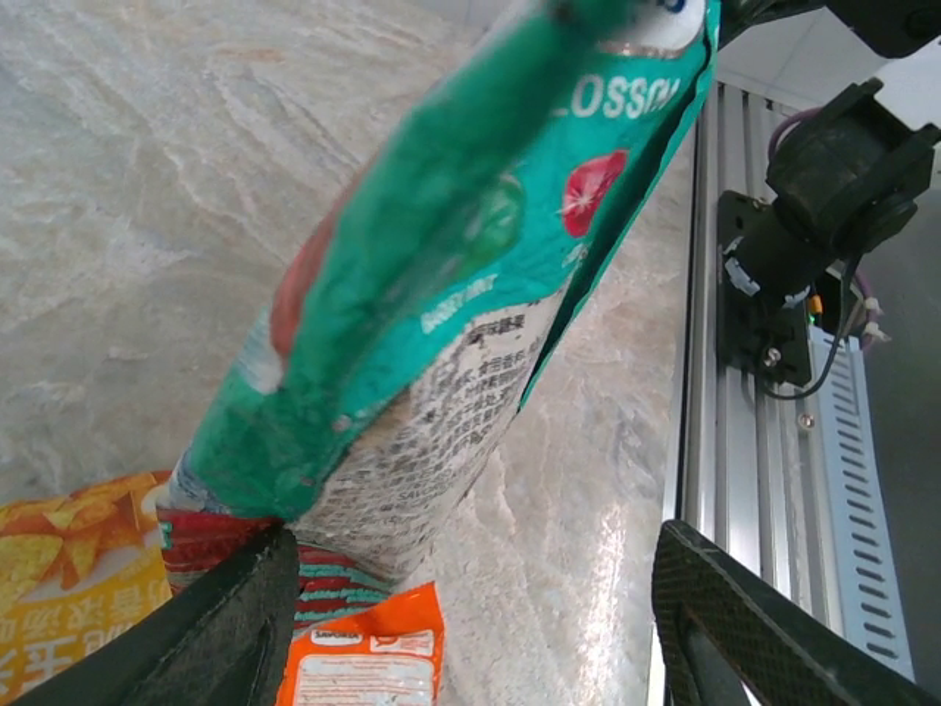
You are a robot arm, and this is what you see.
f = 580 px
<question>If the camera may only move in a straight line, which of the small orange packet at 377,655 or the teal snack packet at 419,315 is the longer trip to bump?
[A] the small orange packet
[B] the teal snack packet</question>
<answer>A</answer>
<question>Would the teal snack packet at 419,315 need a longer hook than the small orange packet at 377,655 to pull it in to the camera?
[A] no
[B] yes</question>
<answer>A</answer>
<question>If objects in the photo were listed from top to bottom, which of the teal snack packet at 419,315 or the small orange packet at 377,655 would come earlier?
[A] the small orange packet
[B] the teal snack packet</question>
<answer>B</answer>
